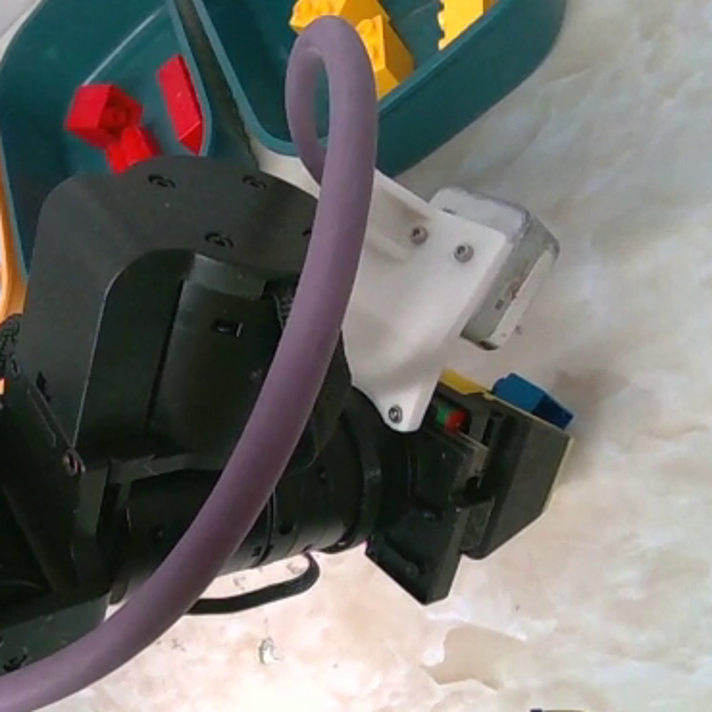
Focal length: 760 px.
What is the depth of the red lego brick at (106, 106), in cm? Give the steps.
Actual span ≈ 4.0 cm
Endpoints: (90, 140), (117, 87)
Apparent span = √((117 − 90)² + (140 − 87)²) = 59 px
Distance = focal length × actual span / apparent span = 760 × 4.0 / 59 = 51.5 cm
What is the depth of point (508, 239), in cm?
22.3
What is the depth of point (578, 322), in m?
0.336
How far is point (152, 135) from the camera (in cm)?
52.8
